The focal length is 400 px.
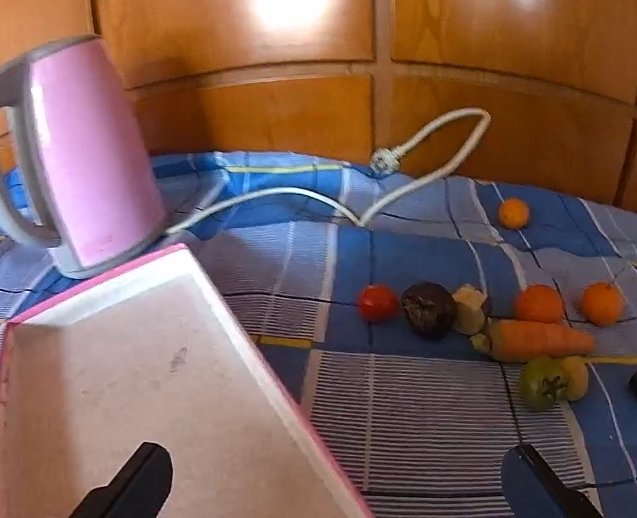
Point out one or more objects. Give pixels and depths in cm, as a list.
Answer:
- pink-rimmed tray (160, 396): 22.6 cm

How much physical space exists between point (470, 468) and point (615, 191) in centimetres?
52.9

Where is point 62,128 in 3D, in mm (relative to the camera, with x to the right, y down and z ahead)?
(-226, -127, 286)

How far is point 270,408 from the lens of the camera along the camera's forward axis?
0.22 metres

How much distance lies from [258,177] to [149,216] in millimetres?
172

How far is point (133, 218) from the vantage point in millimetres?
365

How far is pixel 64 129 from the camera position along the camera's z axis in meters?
0.29

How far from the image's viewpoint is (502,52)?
412 millimetres

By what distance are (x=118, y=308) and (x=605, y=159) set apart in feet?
2.09

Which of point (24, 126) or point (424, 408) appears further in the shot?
point (24, 126)

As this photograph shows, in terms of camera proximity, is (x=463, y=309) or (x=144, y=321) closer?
(x=463, y=309)

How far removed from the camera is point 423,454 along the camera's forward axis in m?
0.19

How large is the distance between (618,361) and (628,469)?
0.10 m

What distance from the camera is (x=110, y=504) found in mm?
67

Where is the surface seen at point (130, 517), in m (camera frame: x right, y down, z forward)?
(-0.046, 0.058, 0.071)

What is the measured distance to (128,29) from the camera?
431 millimetres

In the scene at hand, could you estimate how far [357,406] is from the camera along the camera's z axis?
0.22 meters
